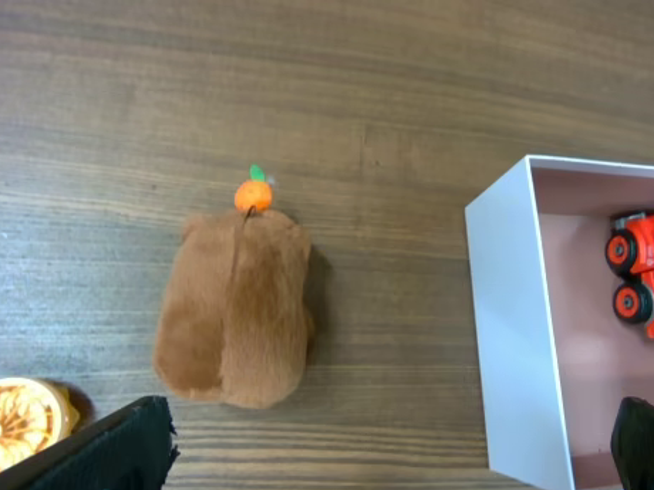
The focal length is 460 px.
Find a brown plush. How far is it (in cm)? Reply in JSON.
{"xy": [233, 327], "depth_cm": 21.2}
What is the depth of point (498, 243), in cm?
30.4
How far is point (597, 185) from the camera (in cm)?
32.4
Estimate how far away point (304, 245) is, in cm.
27.4
